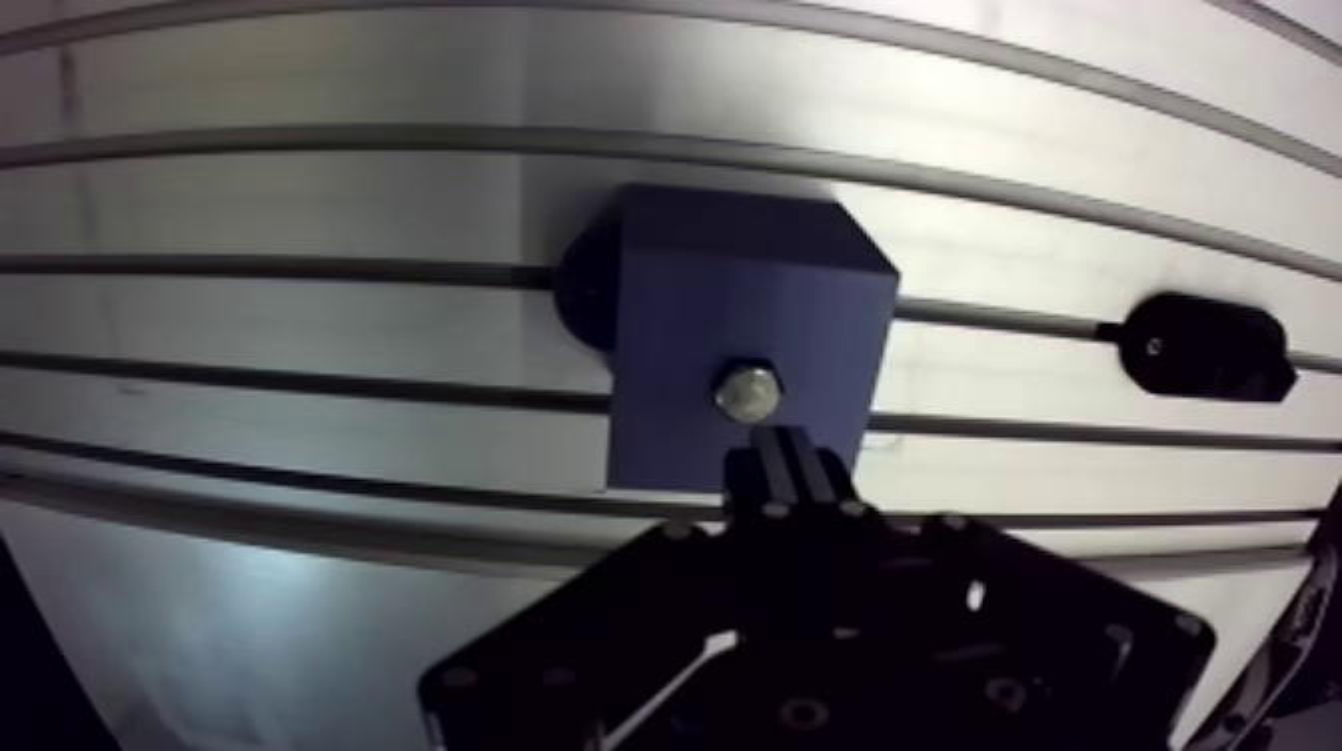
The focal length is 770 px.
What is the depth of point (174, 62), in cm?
22.4
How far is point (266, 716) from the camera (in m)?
0.386
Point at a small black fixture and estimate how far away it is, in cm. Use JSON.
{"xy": [1205, 344], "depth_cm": 26.0}
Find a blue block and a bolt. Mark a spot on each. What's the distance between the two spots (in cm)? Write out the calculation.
Blue block: at (689, 300), depth: about 19.7 cm
Bolt: at (745, 394), depth: about 20.6 cm
Difference across the image: about 2.9 cm
Depth difference = 20.6 - 19.7 = 0.9 cm
Distance = sqrt(difference across the image^2 + depth difference^2) = sqrt(2.9^2 + 0.9^2) = 3.0 cm
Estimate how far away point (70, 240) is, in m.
0.256
